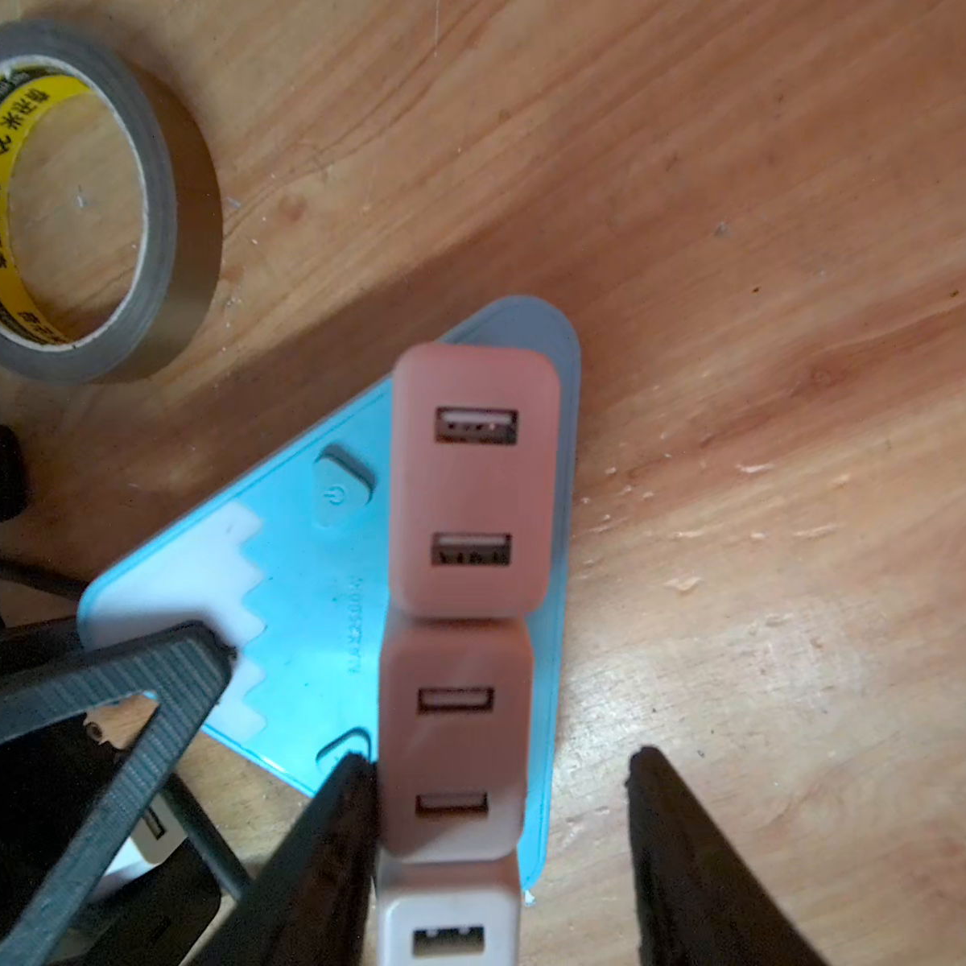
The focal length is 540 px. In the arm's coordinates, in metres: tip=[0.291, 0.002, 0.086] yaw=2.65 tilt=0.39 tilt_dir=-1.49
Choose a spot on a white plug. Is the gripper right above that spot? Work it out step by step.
White plug: at (448, 910)
Where the gripper would land: (505, 781)
Error right in the image ≈ -0.006 m
Error up in the image ≈ -0.012 m
Image right, in the arm's axes = (cos(yaw), sin(yaw)) = (cos(2.65), sin(2.65)) = (-0.882, 0.472)
Image up, in the arm's axes = (-sin(yaw), cos(yaw)) = (-0.472, -0.882)
Move = error right × image right + error up × image up = -0.006 × (-0.882, 0.472) + (-0.012) × (-0.472, -0.882) = (0.011, 0.008) m
Target = tip + move = (0.291, 0.002) + (0.011, 0.008) = (0.302, 0.010) m
Length of the move = √(0.011² + 0.008²) = 0.014 m
Lined up (within 0.02 m)? 0.014 < 0.02, so yes
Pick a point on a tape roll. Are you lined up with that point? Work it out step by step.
Tape roll: at (71, 210)
Where the gripper would land: (505, 781)
Error right in the image ≈ -0.168 m
Error up in the image ≈ 0.120 m
Image right, in the arm's axes = (cos(yaw), sin(yaw)) = (cos(2.65), sin(2.65)) = (-0.882, 0.472)
Image up, in the arm's axes = (-sin(yaw), cos(yaw)) = (-0.472, -0.882)
Move = error right × image right + error up × image up = -0.168 × (-0.882, 0.472) + 0.120 × (-0.472, -0.882) = (0.092, -0.185) m
Target = tip + move = (0.291, 0.002) + (0.092, -0.185) = (0.383, -0.183) m
Length of the move = √(0.092² + (-0.185)²) = 0.207 m
Lined up (within 0.02 m)? 0.207 ≥ 0.02, so no
